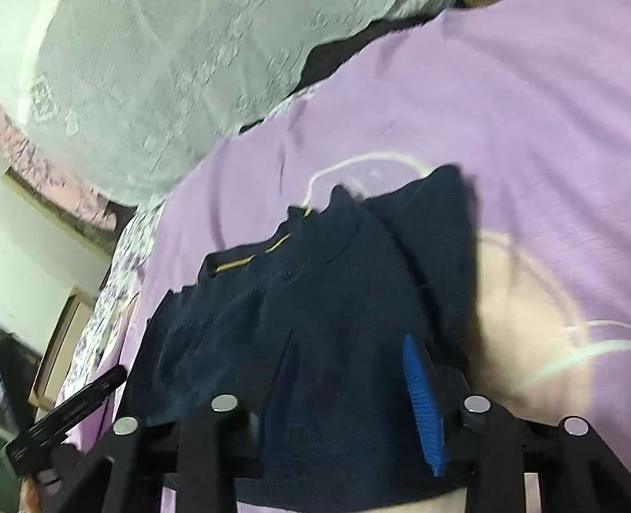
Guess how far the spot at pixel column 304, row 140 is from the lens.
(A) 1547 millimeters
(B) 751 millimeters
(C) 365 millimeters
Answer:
C
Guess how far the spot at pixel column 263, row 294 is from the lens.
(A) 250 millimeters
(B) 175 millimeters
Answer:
A
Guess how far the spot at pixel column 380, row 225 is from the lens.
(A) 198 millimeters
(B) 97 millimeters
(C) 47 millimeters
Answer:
A
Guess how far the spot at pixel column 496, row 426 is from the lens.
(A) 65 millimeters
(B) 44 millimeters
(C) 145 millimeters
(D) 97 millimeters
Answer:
A
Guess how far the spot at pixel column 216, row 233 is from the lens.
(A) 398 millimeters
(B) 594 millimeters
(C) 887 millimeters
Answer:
A
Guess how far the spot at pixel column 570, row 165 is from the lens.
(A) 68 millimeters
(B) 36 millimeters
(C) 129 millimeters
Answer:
C
